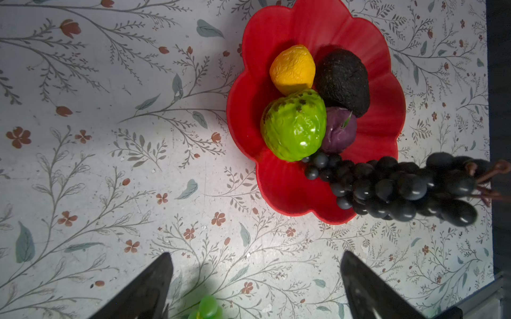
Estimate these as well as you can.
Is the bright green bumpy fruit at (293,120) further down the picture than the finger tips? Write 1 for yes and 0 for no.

0.

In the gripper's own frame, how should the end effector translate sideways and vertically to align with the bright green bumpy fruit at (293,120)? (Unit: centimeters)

The in-plane displacement from the gripper axis to the bright green bumpy fruit at (293,120) amounts to 3.9 cm to the right and 4.1 cm up.

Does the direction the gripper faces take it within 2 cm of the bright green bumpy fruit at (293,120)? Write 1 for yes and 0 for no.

0

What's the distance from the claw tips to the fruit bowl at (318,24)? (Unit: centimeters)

The fingertips are 26.0 cm from the fruit bowl at (318,24).

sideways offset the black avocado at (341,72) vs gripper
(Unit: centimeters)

For the black avocado at (341,72): 10.7 cm to the right.

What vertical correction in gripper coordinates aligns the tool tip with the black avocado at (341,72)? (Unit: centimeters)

For the arm to point straight at the black avocado at (341,72), its up/down shift in the end effector's frame is 7.9 cm up.

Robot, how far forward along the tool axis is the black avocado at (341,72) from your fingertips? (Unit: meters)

About 0.176 m.

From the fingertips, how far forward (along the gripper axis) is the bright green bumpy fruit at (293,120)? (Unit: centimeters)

The bright green bumpy fruit at (293,120) is 11.2 cm ahead.

